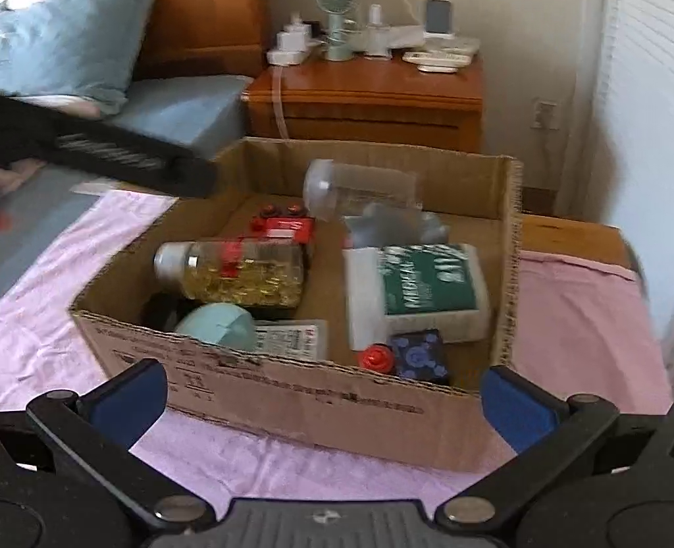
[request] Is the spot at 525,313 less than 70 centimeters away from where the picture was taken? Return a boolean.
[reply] true
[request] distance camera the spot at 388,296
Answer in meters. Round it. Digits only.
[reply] 0.29
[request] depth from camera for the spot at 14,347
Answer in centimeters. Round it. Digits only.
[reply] 35
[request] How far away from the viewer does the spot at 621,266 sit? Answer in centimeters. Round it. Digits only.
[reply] 38
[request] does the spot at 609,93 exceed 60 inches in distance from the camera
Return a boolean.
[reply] false
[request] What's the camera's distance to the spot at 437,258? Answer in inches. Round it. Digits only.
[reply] 12
